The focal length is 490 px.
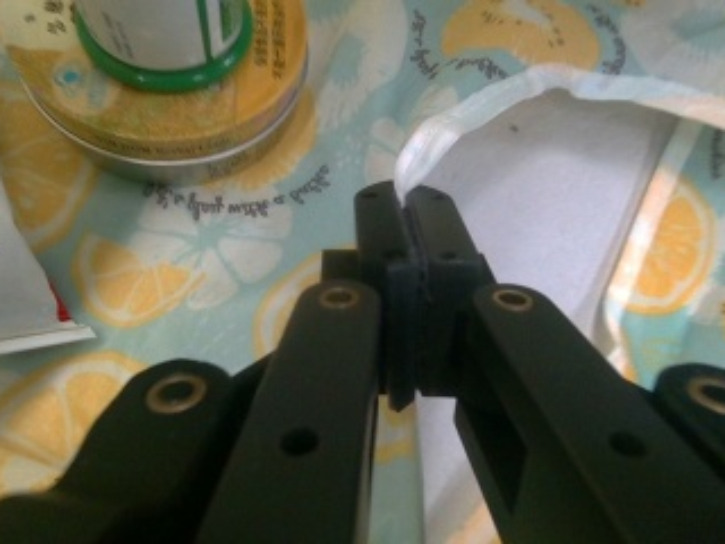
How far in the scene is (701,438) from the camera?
5.6 cm

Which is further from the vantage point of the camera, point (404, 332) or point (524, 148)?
point (524, 148)

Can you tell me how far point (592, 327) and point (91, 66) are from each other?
0.489 ft

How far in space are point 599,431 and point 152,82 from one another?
0.111 meters

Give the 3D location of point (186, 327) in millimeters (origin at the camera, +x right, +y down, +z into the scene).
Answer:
(-43, 14, 120)

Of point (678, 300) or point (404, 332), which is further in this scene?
point (678, 300)

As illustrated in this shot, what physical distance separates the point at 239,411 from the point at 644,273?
0.138 m

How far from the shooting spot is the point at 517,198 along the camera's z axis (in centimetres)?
15.1

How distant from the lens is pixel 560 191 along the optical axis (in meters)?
0.156

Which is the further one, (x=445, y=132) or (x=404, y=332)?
(x=445, y=132)

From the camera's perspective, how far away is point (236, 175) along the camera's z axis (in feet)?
0.441

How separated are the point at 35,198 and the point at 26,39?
37 mm

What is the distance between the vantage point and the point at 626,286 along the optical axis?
15.0 centimetres

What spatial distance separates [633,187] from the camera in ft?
0.529

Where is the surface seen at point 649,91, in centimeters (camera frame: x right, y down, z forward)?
(8.6, -5.4, 14.6)

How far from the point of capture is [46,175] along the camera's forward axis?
0.126 meters

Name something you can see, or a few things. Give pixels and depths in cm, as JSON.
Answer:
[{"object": "green-ringed bottle", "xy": [164, 37], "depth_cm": 10.1}, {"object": "round tin", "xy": [166, 125], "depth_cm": 11.2}]

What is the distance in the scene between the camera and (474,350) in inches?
3.13
